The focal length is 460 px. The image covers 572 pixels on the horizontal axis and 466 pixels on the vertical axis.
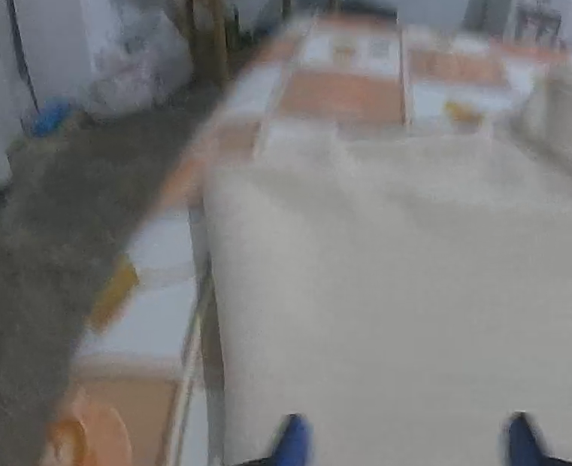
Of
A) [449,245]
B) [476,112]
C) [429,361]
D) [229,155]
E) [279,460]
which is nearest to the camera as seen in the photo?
[279,460]

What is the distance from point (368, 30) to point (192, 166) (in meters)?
0.29

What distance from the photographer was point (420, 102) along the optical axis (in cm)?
34.9

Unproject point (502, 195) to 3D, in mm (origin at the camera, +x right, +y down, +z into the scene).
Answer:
(122, -24, 244)

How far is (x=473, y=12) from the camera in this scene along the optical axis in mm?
1725

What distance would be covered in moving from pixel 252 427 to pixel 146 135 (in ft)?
4.25

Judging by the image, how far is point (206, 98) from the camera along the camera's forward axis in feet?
4.78

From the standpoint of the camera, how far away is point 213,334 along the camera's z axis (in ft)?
0.64

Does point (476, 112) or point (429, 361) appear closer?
point (429, 361)

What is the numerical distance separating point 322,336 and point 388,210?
0.233 feet

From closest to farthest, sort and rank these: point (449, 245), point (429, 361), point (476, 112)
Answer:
1. point (429, 361)
2. point (449, 245)
3. point (476, 112)

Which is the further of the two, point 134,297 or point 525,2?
point 525,2

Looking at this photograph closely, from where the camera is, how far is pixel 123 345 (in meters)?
0.20

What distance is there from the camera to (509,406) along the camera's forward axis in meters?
0.14

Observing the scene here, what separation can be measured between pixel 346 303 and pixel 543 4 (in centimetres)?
180.9

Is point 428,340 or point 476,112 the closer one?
point 428,340

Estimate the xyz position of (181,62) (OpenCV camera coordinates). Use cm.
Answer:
(-37.5, -57.4, 146.6)

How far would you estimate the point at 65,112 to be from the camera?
147.9cm

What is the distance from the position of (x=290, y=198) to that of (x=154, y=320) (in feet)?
0.28

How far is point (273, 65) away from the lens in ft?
1.32

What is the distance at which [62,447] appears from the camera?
165 mm

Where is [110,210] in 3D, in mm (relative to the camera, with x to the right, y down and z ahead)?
(-435, -67, 1084)

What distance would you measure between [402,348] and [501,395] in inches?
1.56
